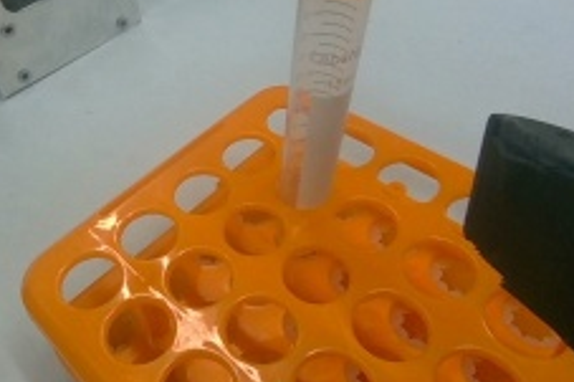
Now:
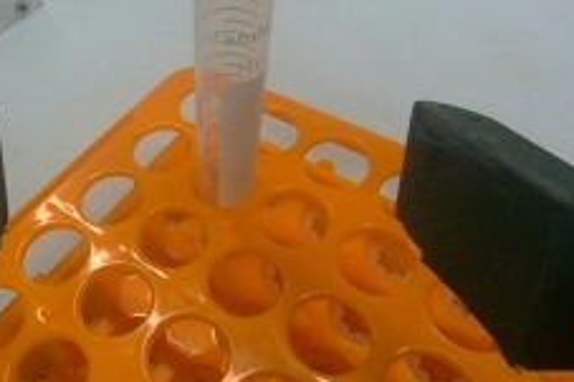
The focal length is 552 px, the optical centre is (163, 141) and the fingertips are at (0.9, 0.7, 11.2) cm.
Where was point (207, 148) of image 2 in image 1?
[291, 156]
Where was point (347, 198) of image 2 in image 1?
[415, 212]
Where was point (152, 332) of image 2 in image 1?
[229, 308]
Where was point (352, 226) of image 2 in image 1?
[419, 236]
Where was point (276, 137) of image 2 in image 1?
[354, 155]
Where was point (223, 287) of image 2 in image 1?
[294, 281]
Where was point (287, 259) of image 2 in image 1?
[355, 259]
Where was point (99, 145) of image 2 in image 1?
[192, 146]
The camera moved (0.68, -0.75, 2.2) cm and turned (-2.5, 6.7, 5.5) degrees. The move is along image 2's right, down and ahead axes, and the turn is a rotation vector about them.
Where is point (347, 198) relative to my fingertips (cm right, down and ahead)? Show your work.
Match in image 1: (415, 212)
Lens distortion: small
With the camera's turn undone = (415, 212) rotated by (2.5, -6.7, -5.5) degrees = (344, 165)
Disparity in y = 165 - 198 = -33 px
Pixels from centre = 165 - 141 = 24 px
Depth = (focal length · move down - pixels from centre · move ahead) / disparity = (552 · (-0.75) - 24 · 2.2) / (-33) = (-414 - 52.8) / (-33) = -466.8 / (-33) = 14.1 cm
Right of the camera = (x - centre x) · depth / focal length = (347 - 163) · 14.1 / 552 = 4.7 cm
Down from the camera = (y - centre y) · depth / focal length = (198 - 141) · 14.1 / 552 = 1.5 cm
From the fingertips = (right, down, depth) - fingertips = (4.7, 1.5, 14.1) - (0.9, 0.7, 11.2) = (3.8, 0.8, 2.9) cm
Between the fingers? no
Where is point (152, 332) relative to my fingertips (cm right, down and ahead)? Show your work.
Match in image 1: (229, 308)
Lens distortion: small
With the camera's turn undone = (229, 308) rotated by (2.5, -6.7, -5.5) degrees = (178, 277)
Disparity in y = 277 - 332 = -55 px
Pixels from centre = 277 - 141 = 136 px
Depth = (focal length · move down - pixels from centre · move ahead) / disparity = (552 · (-0.75) - 136 · 2.2) / (-55) = (-414 - 299.2) / (-55) = -713.2 / (-55) = 13.0 cm
Right of the camera = (x - centre x) · depth / focal length = (152 - 163) · 13.0 / 552 = -0.3 cm
Down from the camera = (y - centre y) · depth / focal length = (332 - 141) · 13.0 / 552 = 4.5 cm
From the fingertips = (right, down, depth) - fingertips = (-0.3, 4.5, 13.0) - (0.9, 0.7, 11.2) = (-1.2, 3.8, 1.8) cm
Between the fingers? no
